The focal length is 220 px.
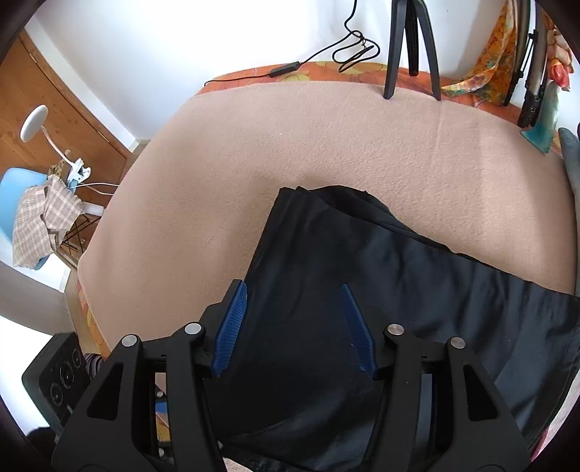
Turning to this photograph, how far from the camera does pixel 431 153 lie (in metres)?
0.198

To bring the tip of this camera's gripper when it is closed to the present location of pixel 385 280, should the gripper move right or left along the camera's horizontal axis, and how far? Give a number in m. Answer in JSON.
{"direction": "right", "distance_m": 0.068}

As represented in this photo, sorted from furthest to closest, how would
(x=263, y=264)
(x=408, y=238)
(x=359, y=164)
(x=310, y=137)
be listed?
(x=310, y=137), (x=359, y=164), (x=263, y=264), (x=408, y=238)

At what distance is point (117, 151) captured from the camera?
3.941 feet

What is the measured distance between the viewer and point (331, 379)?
0.466 ft

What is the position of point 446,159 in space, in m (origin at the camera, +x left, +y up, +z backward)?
(-0.168, 0.076, -0.190)

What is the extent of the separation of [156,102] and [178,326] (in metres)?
0.830

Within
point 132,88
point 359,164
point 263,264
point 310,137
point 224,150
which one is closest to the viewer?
point 263,264

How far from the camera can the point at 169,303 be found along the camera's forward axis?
226 millimetres

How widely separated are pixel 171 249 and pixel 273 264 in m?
0.154

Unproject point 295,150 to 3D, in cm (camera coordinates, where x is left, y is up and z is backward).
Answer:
(-0.6, 9.6, -25.7)

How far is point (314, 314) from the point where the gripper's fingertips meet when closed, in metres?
0.047

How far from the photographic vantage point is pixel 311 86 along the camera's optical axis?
30.6cm

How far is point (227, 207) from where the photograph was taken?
0.835 feet

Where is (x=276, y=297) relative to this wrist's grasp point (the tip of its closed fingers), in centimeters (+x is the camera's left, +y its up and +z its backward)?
(1.2, -1.9, -5.1)

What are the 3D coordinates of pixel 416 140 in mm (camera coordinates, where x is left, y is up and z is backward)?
(-143, 102, -210)

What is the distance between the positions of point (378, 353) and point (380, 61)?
0.420 m

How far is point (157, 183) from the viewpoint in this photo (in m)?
0.339

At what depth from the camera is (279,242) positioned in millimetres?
187

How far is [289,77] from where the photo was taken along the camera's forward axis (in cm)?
34.2

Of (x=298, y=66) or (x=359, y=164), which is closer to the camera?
(x=359, y=164)

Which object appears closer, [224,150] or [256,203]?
[256,203]

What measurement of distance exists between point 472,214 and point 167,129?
1.899 feet

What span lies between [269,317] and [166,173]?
30.9 cm

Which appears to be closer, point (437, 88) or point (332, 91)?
point (437, 88)

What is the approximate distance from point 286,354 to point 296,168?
188 millimetres

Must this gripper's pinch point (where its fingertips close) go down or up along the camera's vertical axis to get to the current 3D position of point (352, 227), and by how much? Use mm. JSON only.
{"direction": "up", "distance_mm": 39}
